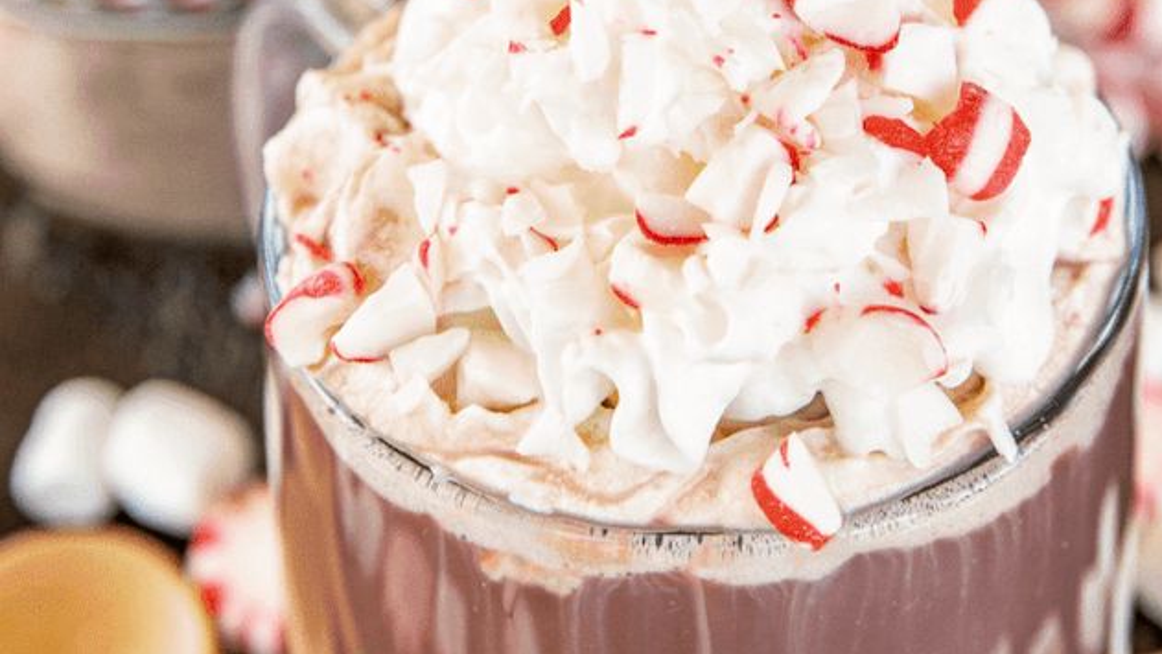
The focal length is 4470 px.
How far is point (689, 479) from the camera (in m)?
0.417
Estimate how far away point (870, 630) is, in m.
0.427
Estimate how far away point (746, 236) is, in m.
0.416
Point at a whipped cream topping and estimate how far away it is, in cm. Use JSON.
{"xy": [697, 186], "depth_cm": 41.9}
